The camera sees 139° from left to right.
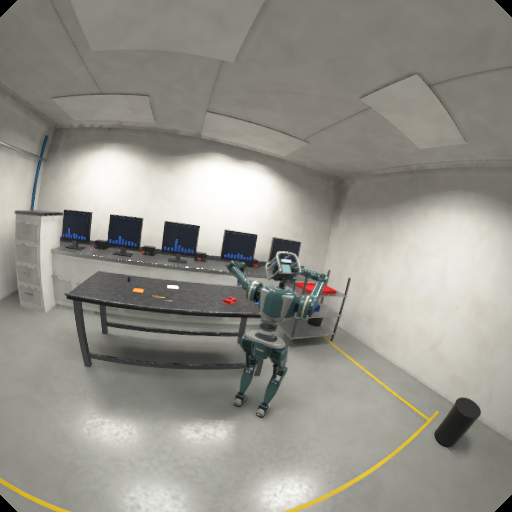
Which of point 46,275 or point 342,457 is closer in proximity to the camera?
point 342,457

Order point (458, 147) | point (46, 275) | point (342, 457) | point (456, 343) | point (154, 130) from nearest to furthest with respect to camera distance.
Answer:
point (342, 457)
point (458, 147)
point (456, 343)
point (46, 275)
point (154, 130)

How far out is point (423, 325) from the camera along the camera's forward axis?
2270 millimetres

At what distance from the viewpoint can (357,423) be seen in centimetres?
147.0

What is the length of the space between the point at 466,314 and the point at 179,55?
4.272 meters

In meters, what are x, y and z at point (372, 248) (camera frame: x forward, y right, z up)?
(3.454, 2.130, 0.137)

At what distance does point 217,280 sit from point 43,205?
382.9 cm

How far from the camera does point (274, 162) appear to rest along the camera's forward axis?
12.835ft

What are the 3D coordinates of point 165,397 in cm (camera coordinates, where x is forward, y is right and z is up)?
(155.5, -85.6, -133.9)

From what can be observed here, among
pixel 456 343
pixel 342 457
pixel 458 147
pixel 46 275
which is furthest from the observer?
pixel 46 275

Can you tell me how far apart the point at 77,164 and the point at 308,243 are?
5.023m

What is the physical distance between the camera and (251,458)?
1.083 meters

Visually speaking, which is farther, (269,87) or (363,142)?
(363,142)

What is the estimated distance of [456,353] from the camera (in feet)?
5.422

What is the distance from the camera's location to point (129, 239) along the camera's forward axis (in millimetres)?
2767

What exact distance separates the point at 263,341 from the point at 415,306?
8.405 feet

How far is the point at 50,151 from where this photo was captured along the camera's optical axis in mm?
2329

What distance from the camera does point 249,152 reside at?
371.4cm

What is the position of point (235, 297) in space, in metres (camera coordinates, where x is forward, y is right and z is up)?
(2.352, -0.232, -0.470)

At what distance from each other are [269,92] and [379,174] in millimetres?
2711

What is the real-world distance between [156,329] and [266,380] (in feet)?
5.022

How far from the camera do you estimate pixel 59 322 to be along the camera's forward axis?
195.9cm

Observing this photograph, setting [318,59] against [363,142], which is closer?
[318,59]
